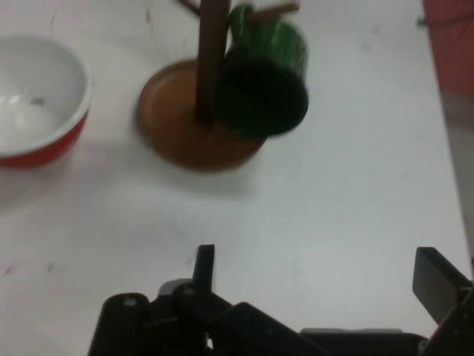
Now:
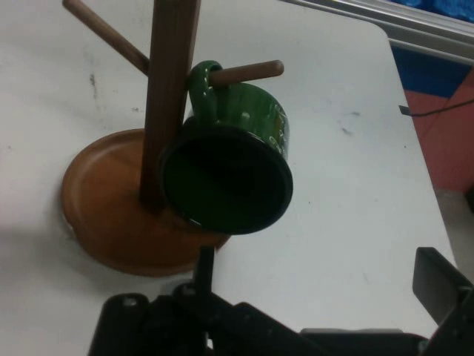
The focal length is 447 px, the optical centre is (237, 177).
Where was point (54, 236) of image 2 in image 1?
[136, 145]
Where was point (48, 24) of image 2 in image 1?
out of view
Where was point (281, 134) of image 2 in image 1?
[300, 60]
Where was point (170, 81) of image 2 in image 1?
[215, 24]
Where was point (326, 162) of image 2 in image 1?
[347, 78]
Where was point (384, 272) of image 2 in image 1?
[390, 166]
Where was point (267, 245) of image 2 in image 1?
[295, 148]
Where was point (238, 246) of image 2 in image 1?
[273, 149]
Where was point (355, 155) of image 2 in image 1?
[373, 70]
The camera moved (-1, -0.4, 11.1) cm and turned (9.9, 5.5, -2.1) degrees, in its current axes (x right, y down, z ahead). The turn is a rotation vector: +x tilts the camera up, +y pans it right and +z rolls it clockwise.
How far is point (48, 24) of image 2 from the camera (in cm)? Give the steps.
In image 1: out of view, so can't triangulate
Depth ≈ 53.1 cm
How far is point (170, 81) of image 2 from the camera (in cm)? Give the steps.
In image 1: (215, 24)
Lens distortion: small
Without the rotation = (215, 24) rotated by (-9.9, -5.5, 2.1) degrees = (177, 104)
Parallax in y = 104 − 81 = 23 px
Pixels from centre = 104 − 177 = -73 px
Depth = (focal length × move down − pixels from centre × move ahead) ÷ parallax = (447 × (-0.4) − (-73) × 11.1) ÷ 23 = (-178.8 − (-810.3)) ÷ 23 = 631.5 ÷ 23 = 27.5 cm
